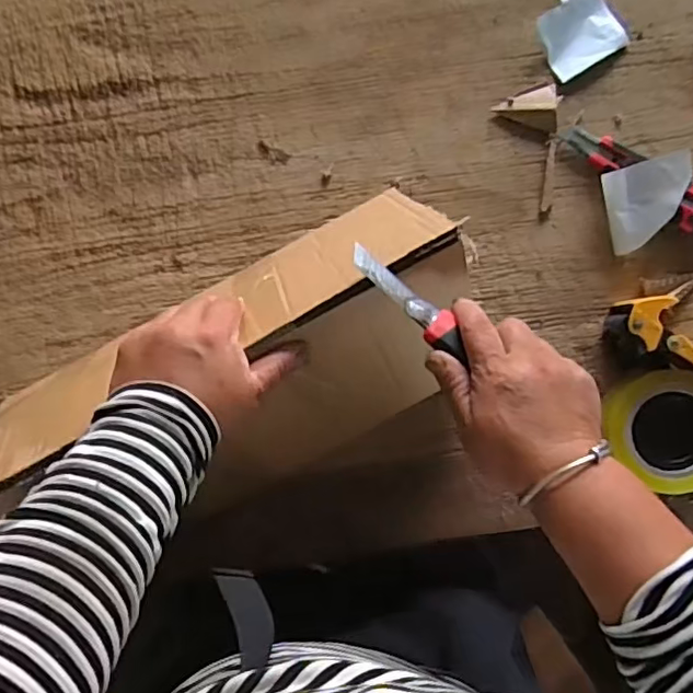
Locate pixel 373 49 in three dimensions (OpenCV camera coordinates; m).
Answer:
(0.027, -0.283, 0.607)

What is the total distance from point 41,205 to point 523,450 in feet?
1.697

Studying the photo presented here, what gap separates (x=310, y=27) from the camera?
610mm

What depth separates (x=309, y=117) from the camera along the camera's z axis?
2.010 feet

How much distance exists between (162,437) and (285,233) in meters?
0.287

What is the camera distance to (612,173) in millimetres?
577

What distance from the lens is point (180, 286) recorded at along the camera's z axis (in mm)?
618

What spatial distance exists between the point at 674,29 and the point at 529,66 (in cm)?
14.1

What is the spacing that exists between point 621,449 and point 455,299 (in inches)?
9.45

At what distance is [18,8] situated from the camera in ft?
2.029

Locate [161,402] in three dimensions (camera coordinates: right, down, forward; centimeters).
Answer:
(-11.7, 3.6, 39.5)

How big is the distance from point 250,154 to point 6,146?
23.5 centimetres

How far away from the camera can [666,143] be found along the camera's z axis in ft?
1.939

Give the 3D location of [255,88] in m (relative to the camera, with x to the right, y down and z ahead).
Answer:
(-0.087, -0.248, 0.614)

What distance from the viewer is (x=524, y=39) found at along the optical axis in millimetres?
599

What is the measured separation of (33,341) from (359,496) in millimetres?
357

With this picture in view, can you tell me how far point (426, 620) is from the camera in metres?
0.572

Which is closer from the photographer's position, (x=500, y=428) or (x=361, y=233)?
(x=500, y=428)

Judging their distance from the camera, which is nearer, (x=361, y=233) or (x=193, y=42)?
(x=361, y=233)

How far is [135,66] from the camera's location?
2.025 feet

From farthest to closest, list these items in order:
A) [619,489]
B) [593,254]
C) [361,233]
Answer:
1. [593,254]
2. [361,233]
3. [619,489]

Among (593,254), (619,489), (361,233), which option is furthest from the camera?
(593,254)
